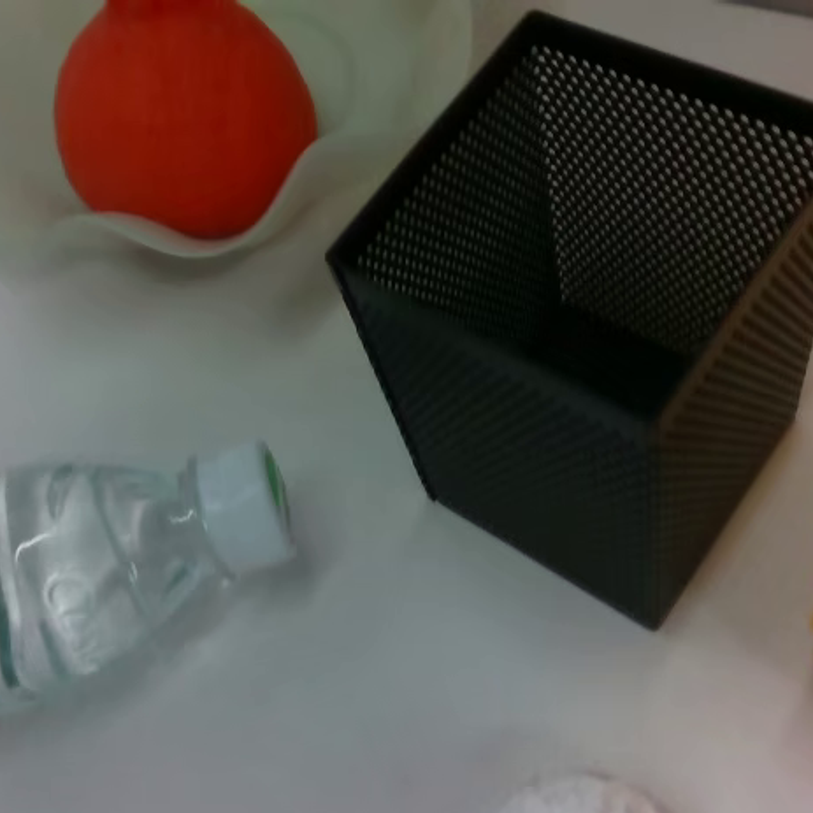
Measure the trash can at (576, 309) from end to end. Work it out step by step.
Physical size ~ 12.6 cm
Opposite edges: (455, 512), (719, 72)
Apparent size = sqrt((719 - 455)**2 + (512 - 72)**2) = 513 px
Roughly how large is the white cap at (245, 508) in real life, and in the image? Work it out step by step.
Physical size ~ 3.2 cm
Opposite edges: (231, 450), (260, 569)
Apparent size = sqrt((260 - 231)**2 + (569 - 450)**2) = 122 px
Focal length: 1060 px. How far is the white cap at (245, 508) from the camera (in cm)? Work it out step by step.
Distance = focal length * physical size / apparent size = 1060 * 3.2 / 122 = 27.8 cm
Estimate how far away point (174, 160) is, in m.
0.305
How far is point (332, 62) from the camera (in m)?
0.370
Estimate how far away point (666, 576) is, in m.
0.243
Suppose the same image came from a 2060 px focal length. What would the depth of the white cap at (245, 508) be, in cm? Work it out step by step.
Distance = focal length * physical size / apparent size = 2060 * 3.2 / 122 = 54.0 cm
